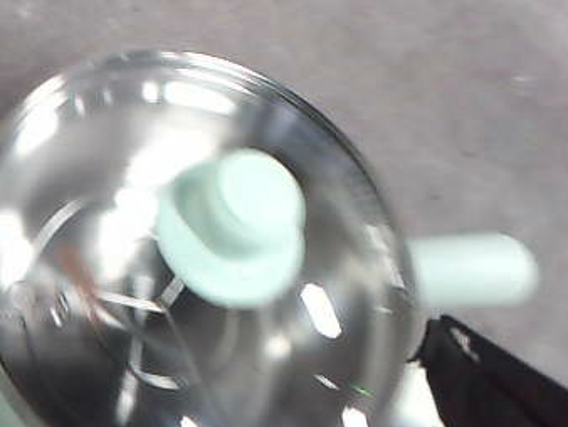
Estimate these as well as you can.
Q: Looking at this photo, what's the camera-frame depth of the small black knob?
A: I can't find the small black knob in this picture.
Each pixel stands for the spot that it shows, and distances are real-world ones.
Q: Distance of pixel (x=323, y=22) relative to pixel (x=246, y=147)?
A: about 0.27 meters
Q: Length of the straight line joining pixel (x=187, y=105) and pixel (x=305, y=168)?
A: about 0.05 meters
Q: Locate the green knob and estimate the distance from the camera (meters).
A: (x=231, y=226), 0.22 meters
